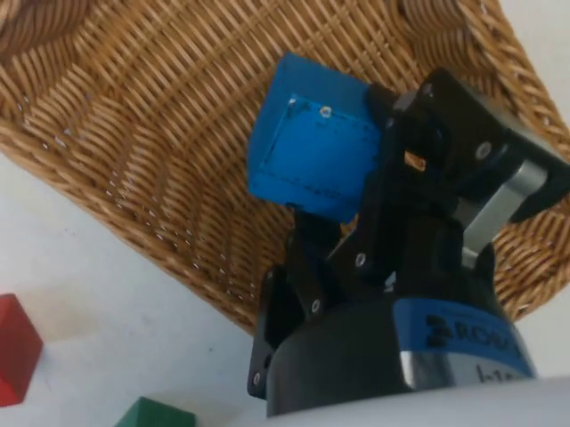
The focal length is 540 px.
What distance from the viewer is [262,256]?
314 millimetres

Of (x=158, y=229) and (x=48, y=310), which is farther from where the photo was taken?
(x=48, y=310)

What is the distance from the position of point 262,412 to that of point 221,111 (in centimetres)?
27.2

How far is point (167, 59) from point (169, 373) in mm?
243

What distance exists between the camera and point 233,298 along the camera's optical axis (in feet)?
0.930

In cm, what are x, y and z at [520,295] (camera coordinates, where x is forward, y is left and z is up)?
(30.5, -13.0, -4.1)

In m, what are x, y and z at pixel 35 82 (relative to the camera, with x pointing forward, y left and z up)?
(0.231, 0.106, 0.059)

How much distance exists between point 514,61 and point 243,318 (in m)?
0.179

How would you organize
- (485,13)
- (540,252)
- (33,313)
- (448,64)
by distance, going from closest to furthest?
(485,13) < (448,64) < (540,252) < (33,313)

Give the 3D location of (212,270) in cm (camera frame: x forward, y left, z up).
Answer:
(27.7, 3.8, -2.5)

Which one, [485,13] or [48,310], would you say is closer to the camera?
[485,13]

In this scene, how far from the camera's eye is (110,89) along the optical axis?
0.864ft

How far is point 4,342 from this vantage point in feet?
1.071

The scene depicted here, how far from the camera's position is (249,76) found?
0.266 m

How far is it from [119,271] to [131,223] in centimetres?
11.0

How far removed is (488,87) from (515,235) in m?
0.098

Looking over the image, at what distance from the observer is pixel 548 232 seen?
0.294 m

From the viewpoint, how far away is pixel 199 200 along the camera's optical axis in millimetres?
288

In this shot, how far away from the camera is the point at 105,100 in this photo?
0.261 meters

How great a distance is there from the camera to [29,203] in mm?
310

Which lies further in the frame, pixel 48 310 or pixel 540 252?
pixel 48 310

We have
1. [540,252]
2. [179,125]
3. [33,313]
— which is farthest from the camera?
[33,313]

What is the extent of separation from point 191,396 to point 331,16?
0.991 feet
